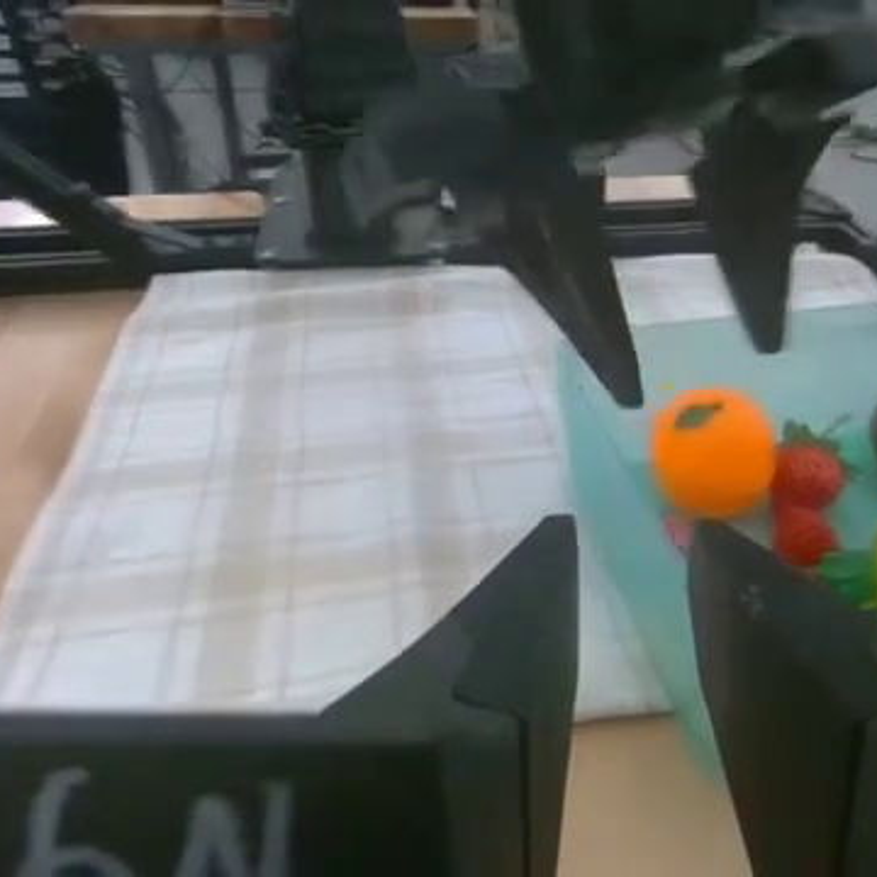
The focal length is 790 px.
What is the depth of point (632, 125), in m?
0.222
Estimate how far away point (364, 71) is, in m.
0.462
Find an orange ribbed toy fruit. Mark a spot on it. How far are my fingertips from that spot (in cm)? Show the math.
Where the fingertips would meet: at (630, 567), depth ≈ 10.9 cm
Orange ribbed toy fruit: at (712, 442), depth ≈ 31.7 cm
Ahead = object depth - fingertip depth = 31.7 - 10.9 = 20.8 cm
Right of the fingertips ≈ 5.3 cm
Down from the fingertips ≈ -1.5 cm
Total distance = √(ahead² + right² + down²) = √(20.8² + 5.3² + (-1.5)²) = 21.5 cm
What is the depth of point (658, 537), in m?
0.240
